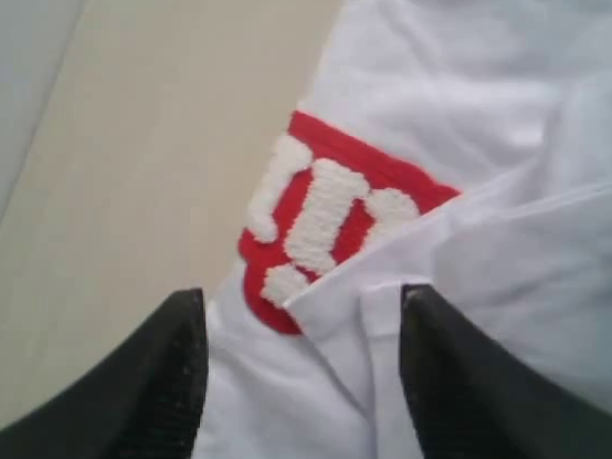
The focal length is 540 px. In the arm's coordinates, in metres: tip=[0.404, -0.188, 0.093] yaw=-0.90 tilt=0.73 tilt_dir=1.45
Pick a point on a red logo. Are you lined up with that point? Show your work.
Red logo: pixel (331, 195)
Going straight down, the gripper lands at: (454, 298)
Offset right in the image ≈ -0.038 m
Offset up in the image ≈ 0.040 m
Image right, in the arm's axes = (cos(yaw), sin(yaw)) = (cos(-0.90), sin(-0.90)) = (0.622, -0.783)
Image up, in the arm's axes = (-sin(yaw), cos(yaw)) = (0.783, 0.622)
Move = offset right * image right + offset up * image up = -0.038 * (0.622, -0.783) + 0.040 * (0.783, 0.622) = (0.008, 0.055) m
Goal = tip + move = (0.404, -0.188) + (0.008, 0.055) = (0.412, -0.133) m
Distance to move = sqrt(0.008^2 + 0.055^2) = 0.056 m
Lined up (within 0.02 m)? 0.056 >= 0.02, so no
